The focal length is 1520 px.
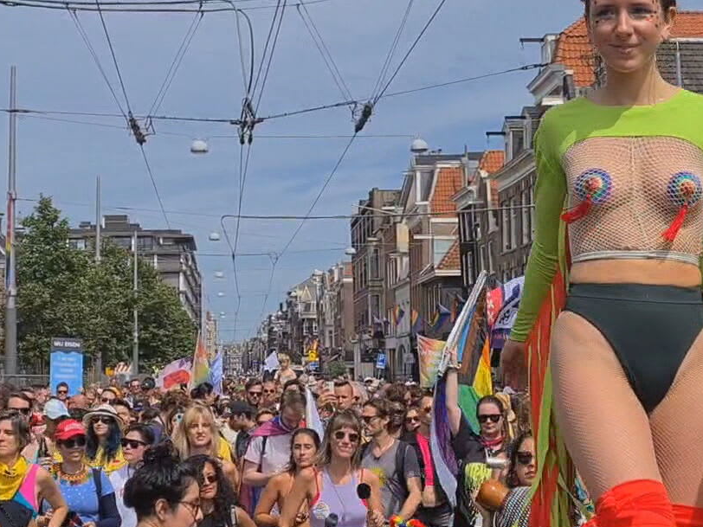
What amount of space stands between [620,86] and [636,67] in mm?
79

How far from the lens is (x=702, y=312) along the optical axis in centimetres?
398

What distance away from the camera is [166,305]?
67.5m

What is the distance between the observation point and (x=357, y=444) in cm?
946

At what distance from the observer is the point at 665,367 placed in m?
3.86

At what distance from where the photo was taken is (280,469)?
11.3 m

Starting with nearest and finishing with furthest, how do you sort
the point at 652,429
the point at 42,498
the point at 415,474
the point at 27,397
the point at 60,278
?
the point at 652,429 → the point at 42,498 → the point at 415,474 → the point at 27,397 → the point at 60,278

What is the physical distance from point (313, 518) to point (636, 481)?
5612 millimetres

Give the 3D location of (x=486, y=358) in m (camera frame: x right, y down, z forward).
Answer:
(1.08, 0.76, 12.14)

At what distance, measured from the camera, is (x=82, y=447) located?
906 cm

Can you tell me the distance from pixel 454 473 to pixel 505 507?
11.0ft

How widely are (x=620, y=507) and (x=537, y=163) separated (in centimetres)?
102

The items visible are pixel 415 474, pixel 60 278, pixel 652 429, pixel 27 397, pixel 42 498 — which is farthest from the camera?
pixel 60 278

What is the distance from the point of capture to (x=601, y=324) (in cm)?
387

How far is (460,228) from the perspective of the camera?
235 ft

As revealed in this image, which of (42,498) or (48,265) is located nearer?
(42,498)

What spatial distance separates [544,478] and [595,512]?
52 cm

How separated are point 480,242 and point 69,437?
189ft

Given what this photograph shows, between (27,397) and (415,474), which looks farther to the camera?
(27,397)

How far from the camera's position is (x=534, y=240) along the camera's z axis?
433 cm

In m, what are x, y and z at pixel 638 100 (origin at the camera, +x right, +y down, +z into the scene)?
(0.77, -0.43, 4.10)

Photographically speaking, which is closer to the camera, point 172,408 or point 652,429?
point 652,429

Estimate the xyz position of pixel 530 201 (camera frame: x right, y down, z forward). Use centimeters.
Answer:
(652, -227, 5591)
